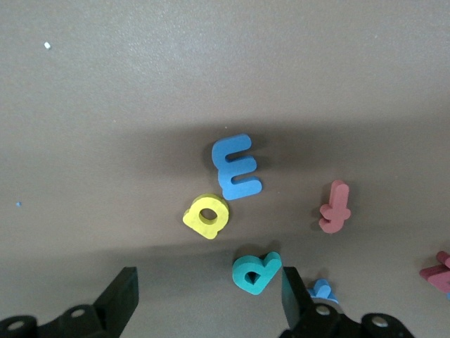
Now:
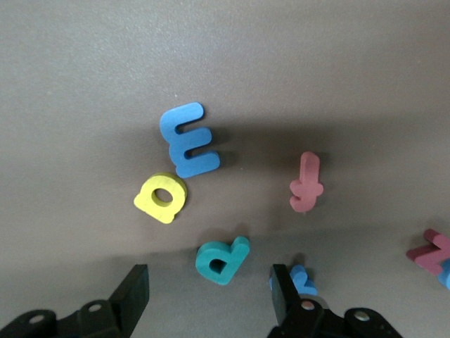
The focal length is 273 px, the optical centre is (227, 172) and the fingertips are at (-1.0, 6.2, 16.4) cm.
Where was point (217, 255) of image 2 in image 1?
[253, 268]
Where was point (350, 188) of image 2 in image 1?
[373, 213]
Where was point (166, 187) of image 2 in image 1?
[213, 208]
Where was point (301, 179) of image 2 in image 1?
[331, 204]
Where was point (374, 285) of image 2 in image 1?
[389, 299]
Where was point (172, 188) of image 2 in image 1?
[218, 208]
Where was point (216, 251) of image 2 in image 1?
[251, 264]
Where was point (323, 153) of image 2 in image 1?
[352, 182]
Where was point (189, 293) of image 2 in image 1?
[223, 301]
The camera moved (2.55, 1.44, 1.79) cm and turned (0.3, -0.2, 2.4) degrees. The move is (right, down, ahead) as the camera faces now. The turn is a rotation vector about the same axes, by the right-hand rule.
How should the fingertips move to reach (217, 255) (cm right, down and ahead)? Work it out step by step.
In image 1: (253, 268)
Lens distortion: small
Corrected for the turn = (253, 268) rotated by (-0.3, 0.2, -2.4) degrees = (258, 268)
Parallax in x = 258 − 217 = 41 px
Pixels from centre = 258 − 227 = 31 px
Depth = (focal length × move right − pixels from centre × move ahead) ÷ parallax = (273 × 2.55 − 31 × 1.79) ÷ 41 = (696.15 − 55.49) ÷ 41 = 640.66 ÷ 41 = 15.6 cm
Right of the camera = (x − centre x) × depth ÷ focal length = (217 − 227) × 15.6 ÷ 273 = -0.6 cm
Down from the camera = (y − centre y) × depth ÷ focal length = (255 − 172) × 15.6 ÷ 273 = 4.7 cm
Offset = (right, down, depth) − fingertips = (-0.6, 4.7, 15.6) − (-1.0, 6.2, 16.4) = (0.4, -1.5, -0.8) cm
Between the fingers? maybe
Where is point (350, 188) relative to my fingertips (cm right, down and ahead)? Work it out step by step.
In image 1: (373, 213)
Lens distortion: small
Corrected for the turn = (373, 213) rotated by (-0.3, 0.2, -2.4) degrees = (376, 208)
Parallax in x = 376 − 350 = 26 px
Pixels from centre = 376 − 227 = 149 px
Depth = (focal length × move right − pixels from centre × move ahead) ÷ parallax = (273 × 2.55 − 149 × 1.79) ÷ 26 = (696.15 − 266.71) ÷ 26 = 429.44 ÷ 26 = 16.5 cm
Right of the camera = (x − centre x) × depth ÷ focal length = (350 − 227) × 16.5 ÷ 273 = 7.4 cm
Down from the camera = (y − centre y) × depth ÷ focal length = (188 − 172) × 16.5 ÷ 273 = 1.0 cm
Offset = (right, down, depth) − fingertips = (7.4, 1.0, 16.5) − (-1.0, 6.2, 16.4) = (8.4, -5.2, 0.1) cm
Between the fingers? no
